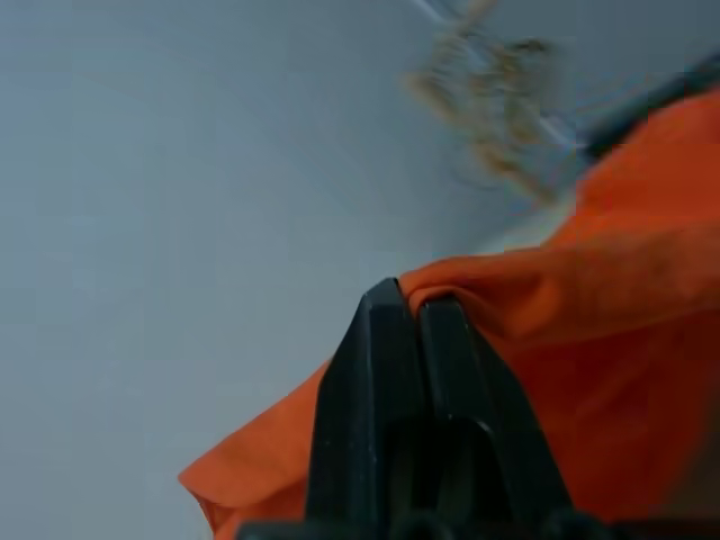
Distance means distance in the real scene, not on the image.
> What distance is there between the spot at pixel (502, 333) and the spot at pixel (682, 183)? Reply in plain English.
It comes to 149 mm.
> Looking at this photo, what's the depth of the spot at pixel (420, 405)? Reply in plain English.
That's 63 mm.
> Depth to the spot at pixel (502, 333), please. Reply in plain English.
Roughly 88 mm.
